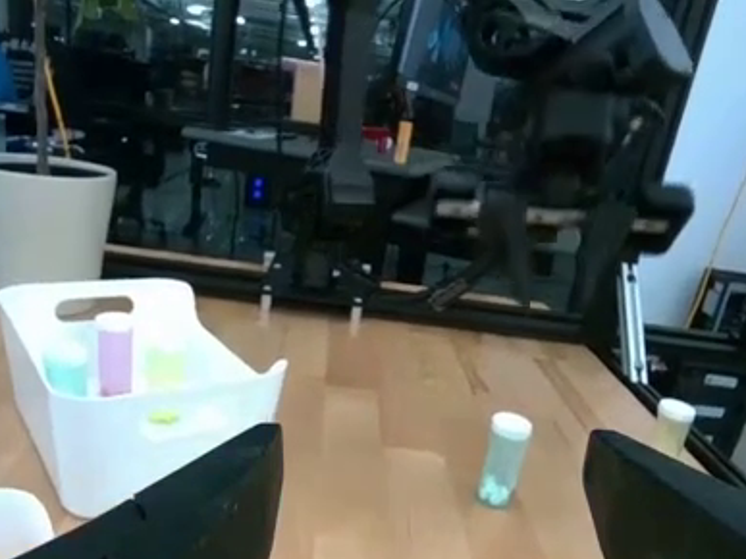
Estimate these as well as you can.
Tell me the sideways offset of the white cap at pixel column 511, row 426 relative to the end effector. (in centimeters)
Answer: My estimate is 7.4 centimeters to the right.
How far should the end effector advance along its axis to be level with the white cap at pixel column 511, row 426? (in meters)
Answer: 0.270 meters forward.
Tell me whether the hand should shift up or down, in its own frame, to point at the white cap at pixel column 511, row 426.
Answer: Shift down.
